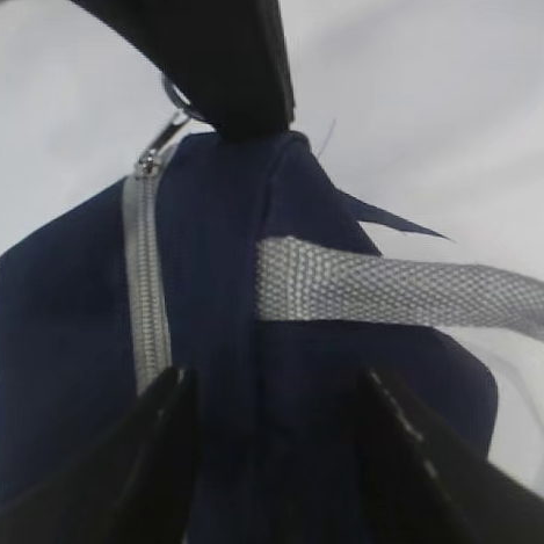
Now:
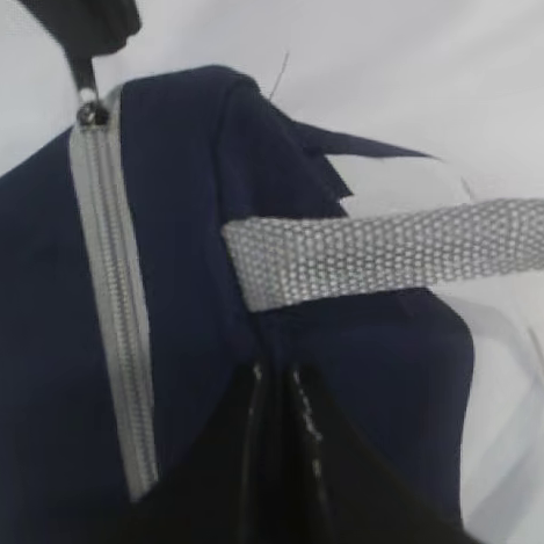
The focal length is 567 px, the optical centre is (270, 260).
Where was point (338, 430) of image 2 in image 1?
on the gripper
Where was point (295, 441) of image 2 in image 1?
on the gripper
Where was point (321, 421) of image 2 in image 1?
on the gripper
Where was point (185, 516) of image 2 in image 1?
on the gripper
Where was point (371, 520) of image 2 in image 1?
on the gripper
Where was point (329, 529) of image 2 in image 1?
on the gripper
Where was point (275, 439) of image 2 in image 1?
on the gripper
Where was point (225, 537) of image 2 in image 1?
on the gripper
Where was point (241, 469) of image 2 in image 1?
on the gripper
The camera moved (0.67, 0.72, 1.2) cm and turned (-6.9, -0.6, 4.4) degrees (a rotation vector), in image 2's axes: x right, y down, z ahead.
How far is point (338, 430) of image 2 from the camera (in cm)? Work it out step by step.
Match in image 1: it moves with the camera, so can't triangulate
Estimated depth ≈ 9.1 cm
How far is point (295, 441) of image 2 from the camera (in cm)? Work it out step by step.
Match in image 1: it moves with the camera, so can't triangulate
Estimated depth ≈ 9.0 cm
